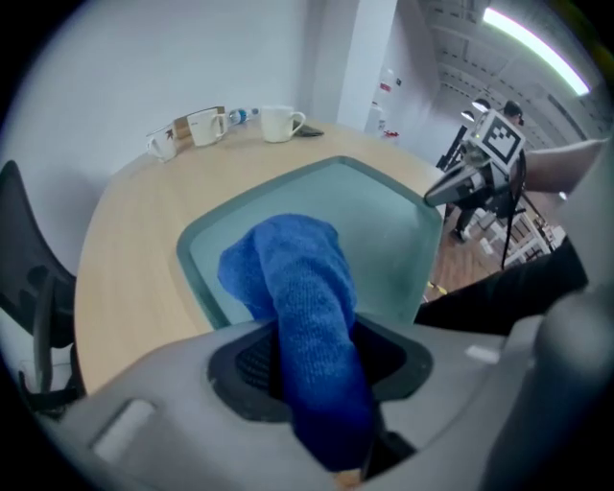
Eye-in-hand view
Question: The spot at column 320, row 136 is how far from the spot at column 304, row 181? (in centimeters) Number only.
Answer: 28.9

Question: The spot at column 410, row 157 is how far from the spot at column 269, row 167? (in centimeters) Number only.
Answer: 49.1

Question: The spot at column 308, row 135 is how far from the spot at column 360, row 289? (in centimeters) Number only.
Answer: 45.3

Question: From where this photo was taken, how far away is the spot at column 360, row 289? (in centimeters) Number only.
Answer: 13.7

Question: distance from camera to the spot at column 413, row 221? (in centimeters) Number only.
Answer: 20.3

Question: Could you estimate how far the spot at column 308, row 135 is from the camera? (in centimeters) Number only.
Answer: 38.3

